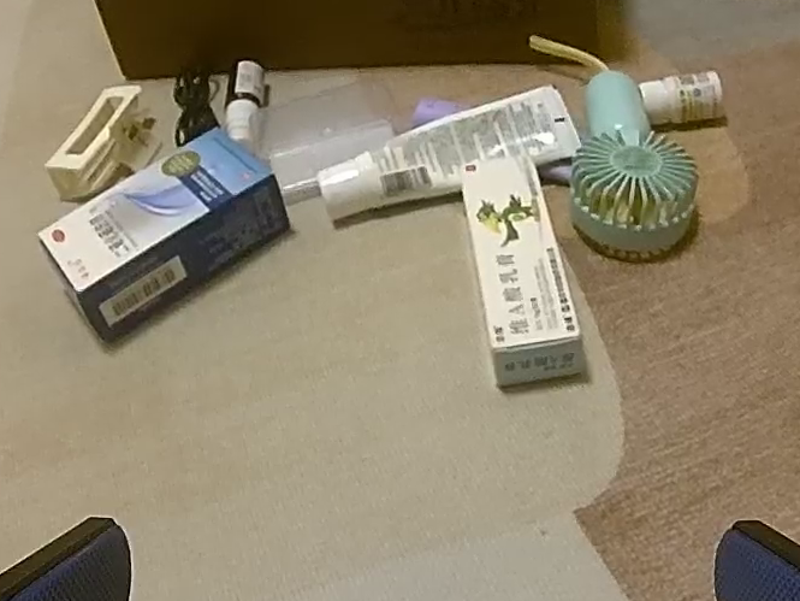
[request] How far do you reckon the carton located at <525, 275> is from the fan located at <633, 190>?
[reply] ~6.9 cm
[request] What is the length of the blue box located at <164, 233> at its widest or tallest, whichever is longer?
[reply] ~11.9 cm
[request] Along the viewing direction, how far away is the fan located at <633, 190>?
[reply] ~41.6 cm
